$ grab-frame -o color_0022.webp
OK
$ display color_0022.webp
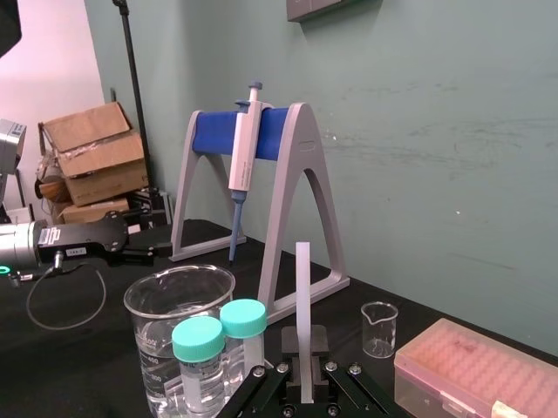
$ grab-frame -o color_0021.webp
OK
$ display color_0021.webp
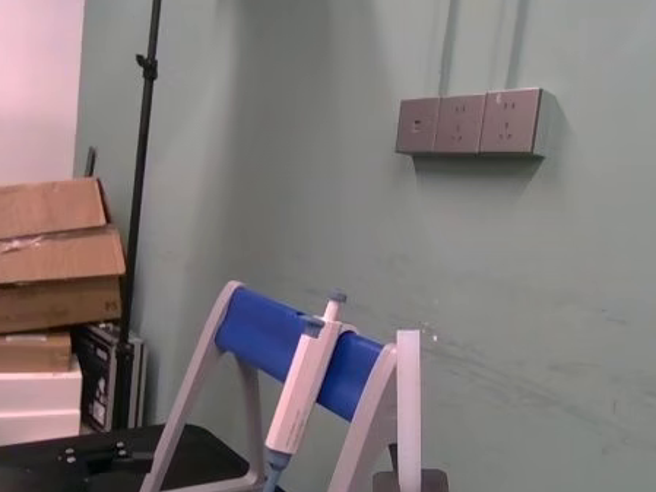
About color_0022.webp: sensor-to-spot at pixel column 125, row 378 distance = 356 mm
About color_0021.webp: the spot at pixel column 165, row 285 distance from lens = 1685 mm
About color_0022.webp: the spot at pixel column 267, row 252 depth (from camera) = 434 mm
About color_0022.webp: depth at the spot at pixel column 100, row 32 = 2050 mm
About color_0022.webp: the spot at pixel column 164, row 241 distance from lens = 763 mm
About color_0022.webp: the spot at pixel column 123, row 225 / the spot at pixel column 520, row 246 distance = 642 mm
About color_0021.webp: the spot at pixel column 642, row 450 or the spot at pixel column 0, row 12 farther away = the spot at pixel column 0, row 12
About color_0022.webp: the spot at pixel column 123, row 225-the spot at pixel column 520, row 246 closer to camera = the spot at pixel column 123, row 225
